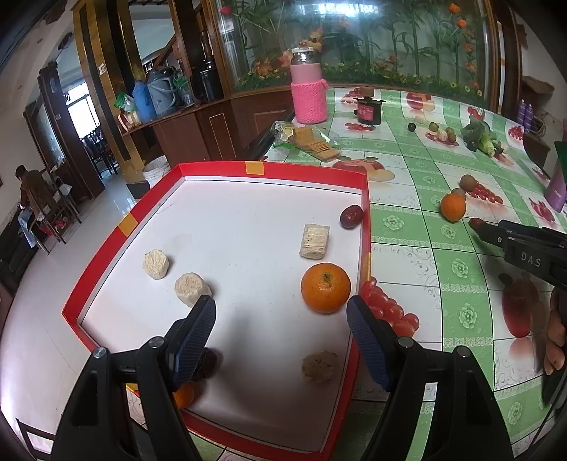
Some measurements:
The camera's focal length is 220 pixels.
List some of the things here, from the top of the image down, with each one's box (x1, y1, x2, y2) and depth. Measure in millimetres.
- pink bottle: [290, 46, 328, 124], 380 mm
- blue plastic jug: [133, 80, 157, 123], 1167 mm
- dark jar: [354, 96, 384, 126], 395 mm
- white tray with red border: [62, 162, 371, 461], 116 mm
- orange fruit: [440, 193, 466, 222], 181 mm
- red date: [340, 205, 363, 229], 196 mm
- beige dried piece: [299, 224, 330, 259], 168 mm
- beige dried piece: [142, 249, 169, 280], 177 mm
- orange fruit: [301, 262, 351, 313], 135 mm
- beige dried piece: [175, 273, 212, 307], 144 mm
- beige dried piece: [301, 350, 337, 383], 114 mm
- orange fruit: [173, 383, 195, 409], 101 mm

